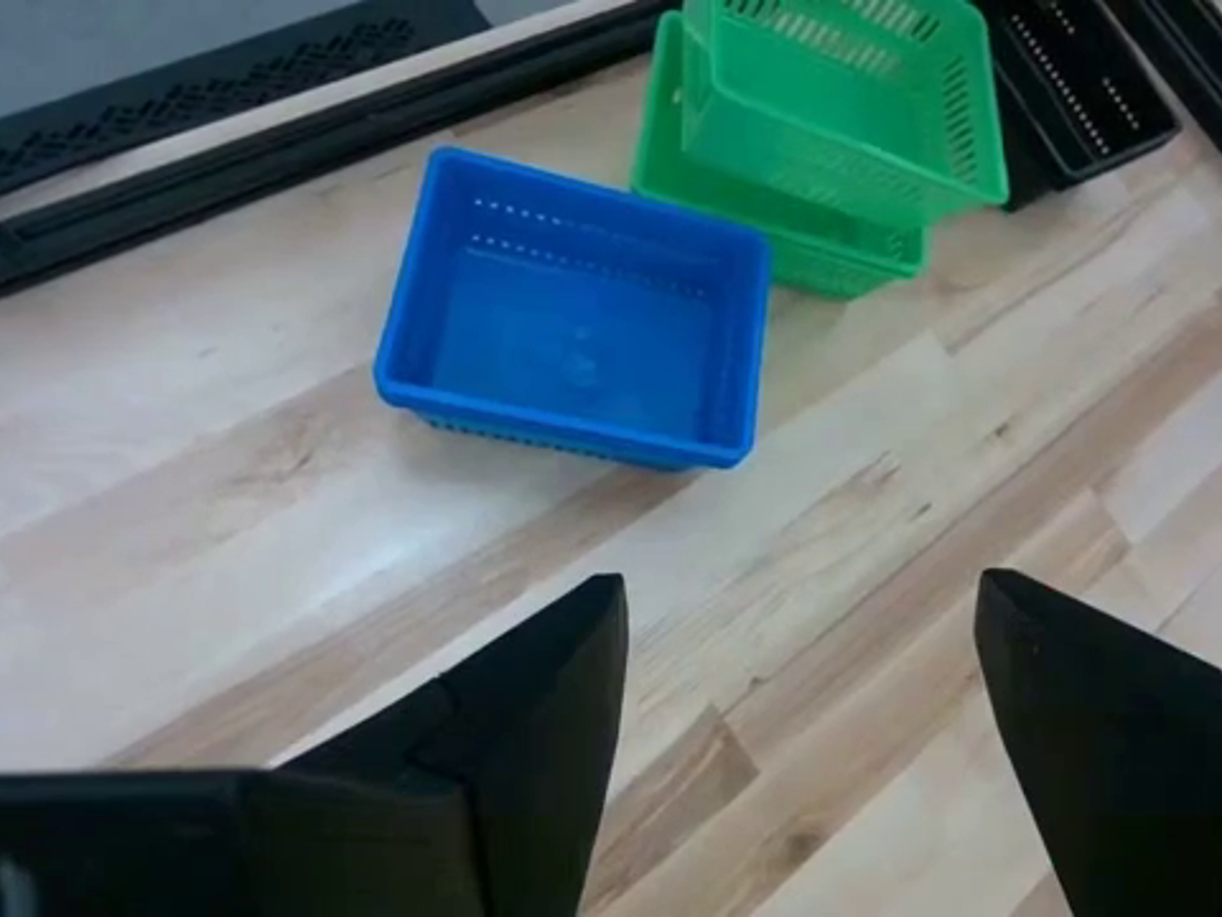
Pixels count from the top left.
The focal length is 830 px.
Question: In the camera's frame, what displacement brings the blue basket at x=579, y=309 to where the top green basket at x=838, y=87 is? Give left/right, up/down and forward/back.
Options: right 135 mm, then up 128 mm, then forward 36 mm | left 135 mm, then down 128 mm, then forward 36 mm | right 135 mm, then down 128 mm, then forward 36 mm | left 135 mm, then up 128 mm, then forward 36 mm
Answer: right 135 mm, then up 128 mm, then forward 36 mm

Question: Hey, can you tell me if the blue basket at x=579, y=309 is narrower than 400 mm?
Options: No | Yes
Answer: Yes

Question: Should the blue basket at x=579, y=309 go down or up in the frame in order to reach the black basket at x=1088, y=115?
Options: down | up
Answer: up

Question: Taking the black basket at x=1088, y=115 as the reference point, is the blue basket at x=579, y=309 to the right or to the left in the picture?
Options: right | left
Answer: left

